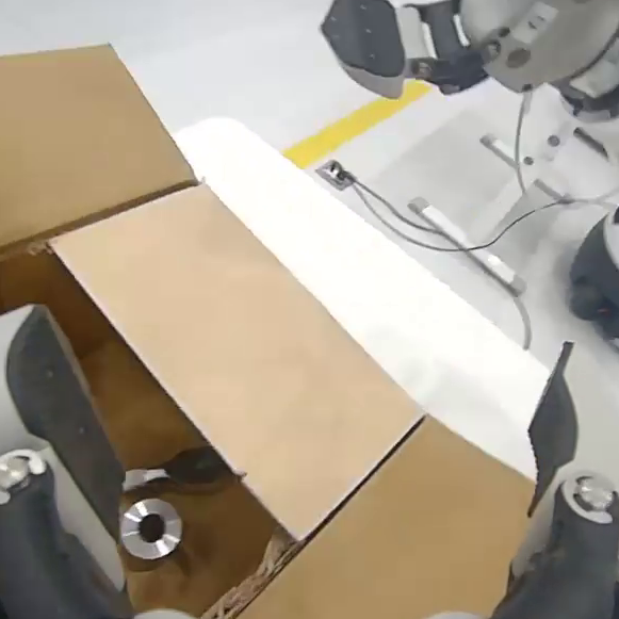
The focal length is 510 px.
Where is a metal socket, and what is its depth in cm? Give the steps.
Location: (147, 525)
Opposite edges: (152, 498), (152, 562)
Span in the image = 562 - 498 = 64 px
True span ≈ 4.0 cm
Depth = focal length * true span / span in the image = 510 * 4.0 / 64 = 31.9 cm
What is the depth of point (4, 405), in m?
0.078
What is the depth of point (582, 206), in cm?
223.7
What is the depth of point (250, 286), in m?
0.332
